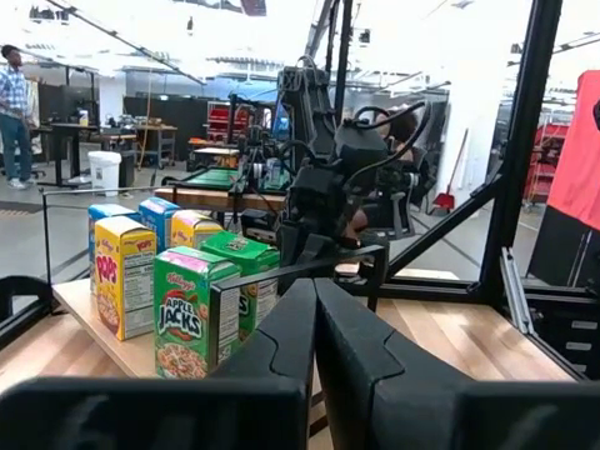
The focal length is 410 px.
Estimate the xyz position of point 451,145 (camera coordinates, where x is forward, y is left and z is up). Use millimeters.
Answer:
(5178, -1901, 996)

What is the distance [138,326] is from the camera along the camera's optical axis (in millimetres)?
448

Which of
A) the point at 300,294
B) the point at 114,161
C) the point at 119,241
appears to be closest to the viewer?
the point at 300,294

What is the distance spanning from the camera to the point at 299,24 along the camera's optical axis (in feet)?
16.251

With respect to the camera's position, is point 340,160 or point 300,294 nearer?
point 300,294

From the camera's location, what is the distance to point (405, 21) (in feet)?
16.129

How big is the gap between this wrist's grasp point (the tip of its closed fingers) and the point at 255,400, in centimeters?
7.6

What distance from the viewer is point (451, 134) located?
16.938 feet

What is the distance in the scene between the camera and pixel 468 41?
4.923m

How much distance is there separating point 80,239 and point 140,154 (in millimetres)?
1888

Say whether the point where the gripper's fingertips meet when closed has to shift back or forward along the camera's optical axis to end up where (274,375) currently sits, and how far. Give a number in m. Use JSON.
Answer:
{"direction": "back", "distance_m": 0.052}

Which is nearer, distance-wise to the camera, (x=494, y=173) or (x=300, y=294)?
(x=300, y=294)

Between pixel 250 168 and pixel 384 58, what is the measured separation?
13.013ft

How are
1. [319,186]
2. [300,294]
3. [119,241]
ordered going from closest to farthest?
1. [300,294]
2. [119,241]
3. [319,186]

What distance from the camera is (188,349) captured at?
358 mm

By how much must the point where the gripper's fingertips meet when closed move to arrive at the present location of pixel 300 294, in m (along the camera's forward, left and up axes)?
(-0.016, 0.005, 0.004)

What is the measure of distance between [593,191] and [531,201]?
7.414ft

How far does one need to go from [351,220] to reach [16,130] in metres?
5.342

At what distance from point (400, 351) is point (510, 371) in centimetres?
57.5

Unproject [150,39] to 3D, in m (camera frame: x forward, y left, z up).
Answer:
(4.847, 1.826, 2.267)

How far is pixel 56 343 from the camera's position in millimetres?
501

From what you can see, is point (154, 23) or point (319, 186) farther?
point (154, 23)

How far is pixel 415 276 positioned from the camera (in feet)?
2.831

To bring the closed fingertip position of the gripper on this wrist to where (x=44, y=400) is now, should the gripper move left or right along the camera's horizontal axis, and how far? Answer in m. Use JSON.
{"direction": "left", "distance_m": 0.027}

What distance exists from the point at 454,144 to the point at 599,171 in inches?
86.08

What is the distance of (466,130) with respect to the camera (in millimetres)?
5089

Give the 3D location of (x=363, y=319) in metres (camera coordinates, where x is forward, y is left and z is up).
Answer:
(0.080, -0.012, -0.019)
